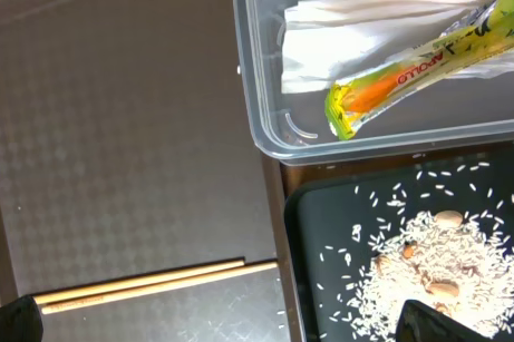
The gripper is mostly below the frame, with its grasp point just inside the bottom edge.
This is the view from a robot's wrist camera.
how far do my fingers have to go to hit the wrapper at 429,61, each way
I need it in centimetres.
right by 14.5 cm; up by 5.5 cm; forward by 18.8 cm
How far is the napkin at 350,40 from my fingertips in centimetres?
approx. 24.0 cm
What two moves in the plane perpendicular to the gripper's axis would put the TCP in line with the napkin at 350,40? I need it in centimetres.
right by 9.6 cm; up by 6.8 cm
